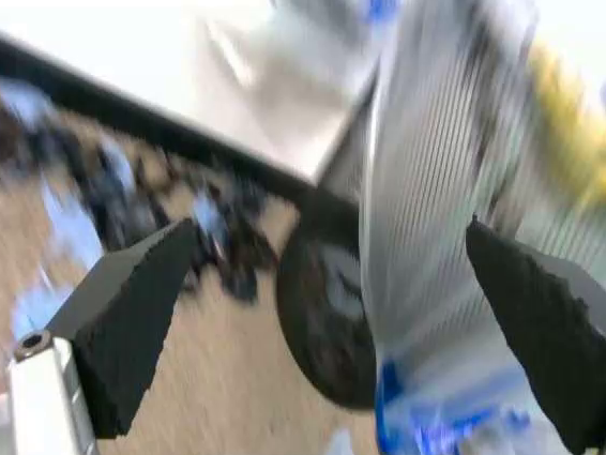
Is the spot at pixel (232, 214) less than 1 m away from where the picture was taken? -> Yes
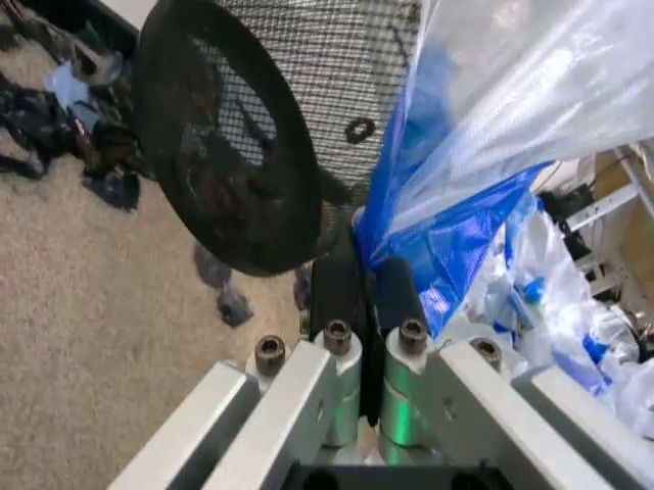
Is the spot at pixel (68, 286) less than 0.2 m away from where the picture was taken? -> No
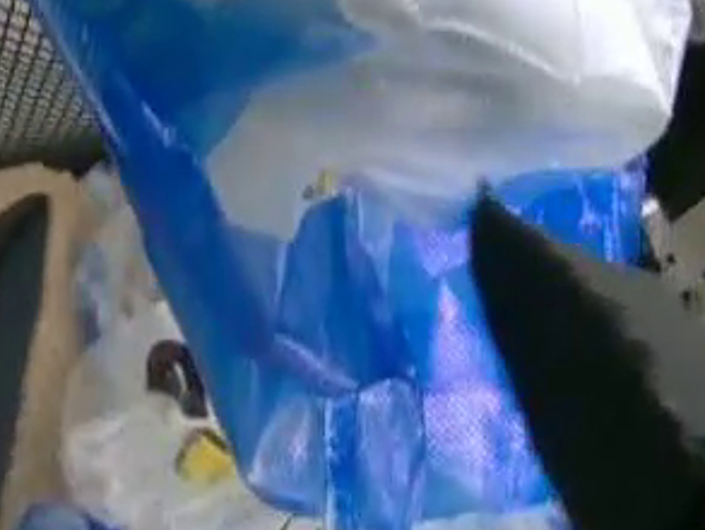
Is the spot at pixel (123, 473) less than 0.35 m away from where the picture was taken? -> No
